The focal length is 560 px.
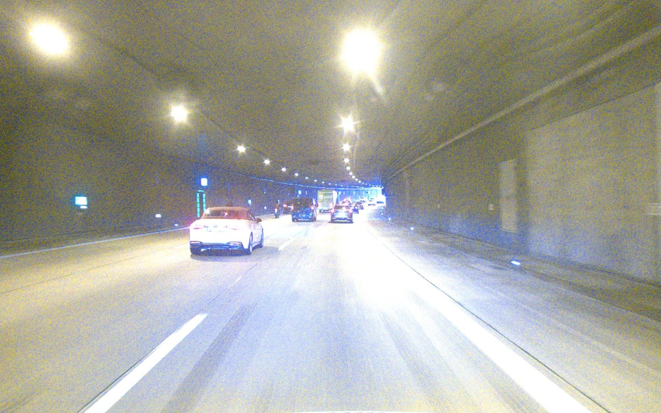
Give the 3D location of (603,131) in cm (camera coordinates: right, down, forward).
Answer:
(548, -142, 1119)

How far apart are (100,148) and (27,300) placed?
60.8 ft

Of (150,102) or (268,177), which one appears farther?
(268,177)

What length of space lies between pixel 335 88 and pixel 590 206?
11.9m

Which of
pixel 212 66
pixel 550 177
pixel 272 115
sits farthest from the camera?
pixel 272 115

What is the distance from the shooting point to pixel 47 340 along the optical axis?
20.5 feet

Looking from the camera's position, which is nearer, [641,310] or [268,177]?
[641,310]

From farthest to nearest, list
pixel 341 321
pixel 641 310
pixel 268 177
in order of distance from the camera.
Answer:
pixel 268 177
pixel 641 310
pixel 341 321

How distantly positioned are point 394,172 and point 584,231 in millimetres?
41819

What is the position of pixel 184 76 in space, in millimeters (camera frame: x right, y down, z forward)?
(-4612, -3893, 17705)

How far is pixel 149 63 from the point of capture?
17.4 meters

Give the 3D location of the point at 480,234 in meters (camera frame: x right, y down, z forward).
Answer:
(5.59, 0.98, 20.84)

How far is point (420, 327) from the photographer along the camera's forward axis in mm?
7230

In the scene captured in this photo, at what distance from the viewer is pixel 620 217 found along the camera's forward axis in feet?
35.0

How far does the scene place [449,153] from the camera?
26.1 m

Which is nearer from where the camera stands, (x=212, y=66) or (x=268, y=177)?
(x=212, y=66)

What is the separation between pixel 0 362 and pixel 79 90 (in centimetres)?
1587

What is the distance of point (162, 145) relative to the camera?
32.7 meters

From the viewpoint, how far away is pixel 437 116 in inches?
1023

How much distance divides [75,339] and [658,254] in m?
8.98

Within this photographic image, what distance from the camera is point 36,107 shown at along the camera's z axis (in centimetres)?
2039

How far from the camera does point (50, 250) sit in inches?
694

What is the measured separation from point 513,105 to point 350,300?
8.98 meters
